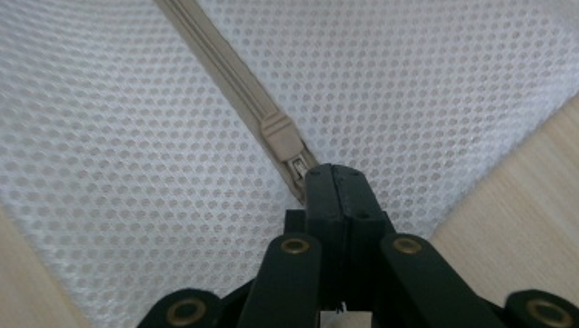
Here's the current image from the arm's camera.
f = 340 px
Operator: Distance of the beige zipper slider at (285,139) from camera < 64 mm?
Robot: Nope.
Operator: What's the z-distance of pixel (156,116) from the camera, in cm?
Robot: ~11.2 cm.
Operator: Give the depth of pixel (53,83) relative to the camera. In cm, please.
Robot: ~11.4 cm.
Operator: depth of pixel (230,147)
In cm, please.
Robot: ~10.7 cm.
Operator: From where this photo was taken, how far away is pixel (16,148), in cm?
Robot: ~10.8 cm.
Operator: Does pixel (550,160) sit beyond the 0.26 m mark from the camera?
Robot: Nope.
